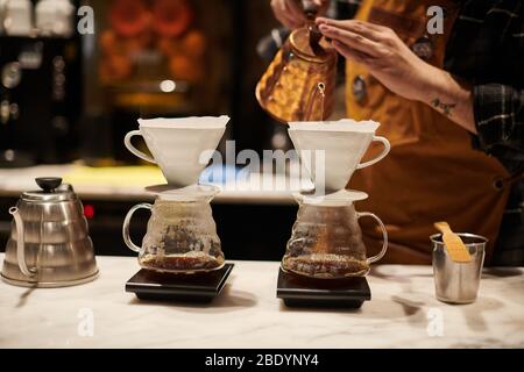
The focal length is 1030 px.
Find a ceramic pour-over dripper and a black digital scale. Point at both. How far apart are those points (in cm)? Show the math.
Ceramic pour-over dripper: at (179, 145), depth ≈ 131.9 cm
Black digital scale: at (178, 285), depth ≈ 133.8 cm
Offset in the image plane ≈ 18.1 cm
Depth offset = 133.8 - 131.9 = 1.9 cm
Distance = √(offset in the image plane² + depth offset²) = √(18.1² + 1.9²) = 18.2 cm
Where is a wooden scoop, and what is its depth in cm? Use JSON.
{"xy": [453, 243], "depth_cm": 135.4}
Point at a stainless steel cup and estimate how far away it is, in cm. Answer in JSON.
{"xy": [458, 272], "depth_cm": 136.5}
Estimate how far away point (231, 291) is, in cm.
141.6
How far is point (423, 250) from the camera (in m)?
1.727
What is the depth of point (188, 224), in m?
1.354
